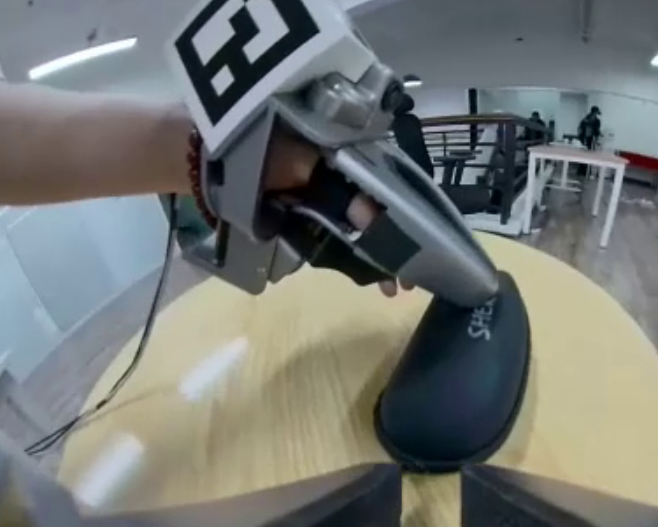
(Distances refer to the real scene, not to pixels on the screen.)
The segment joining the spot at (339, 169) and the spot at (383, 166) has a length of 1.0 in.
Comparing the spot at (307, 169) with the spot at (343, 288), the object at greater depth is the spot at (343, 288).
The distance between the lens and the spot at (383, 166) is 4.7 in.
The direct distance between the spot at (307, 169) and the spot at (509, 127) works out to 89.8 in.
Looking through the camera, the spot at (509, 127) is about 66.2 in away.
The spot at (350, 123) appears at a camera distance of 4.8 in.
